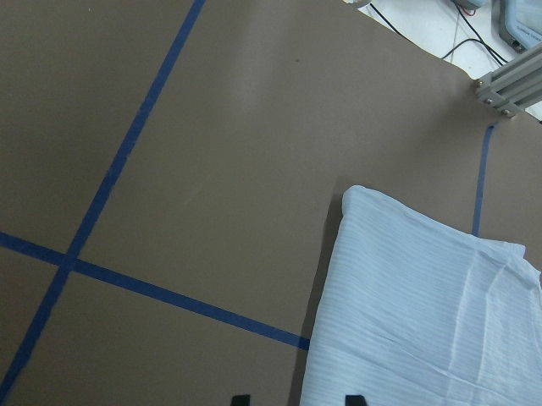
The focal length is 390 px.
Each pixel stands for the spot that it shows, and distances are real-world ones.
I'm wondering how far pixel (228, 277) is from pixel (7, 217). Reply in plain English.
The estimated distance from pixel (228, 277) to pixel (7, 217) is 7.1 in.
I'm wondering how far pixel (179, 68) is from pixel (339, 308). Reply in plain English.
The estimated distance from pixel (179, 68) to pixel (339, 308) is 11.0 in.
I'm wondering how far pixel (116, 156) is from pixel (328, 197). Reply in plain English.
The estimated distance from pixel (116, 156) to pixel (328, 197) is 8.2 in.
Under 32 in from the camera, pixel (228, 277)? Yes or no?
yes
Does the camera see pixel (7, 217) at a greater distance than pixel (339, 308)? Yes or no?
no
How far from the camera would you say pixel (328, 197) is? Reply in plain English.
The camera is separated from pixel (328, 197) by 16.2 in.
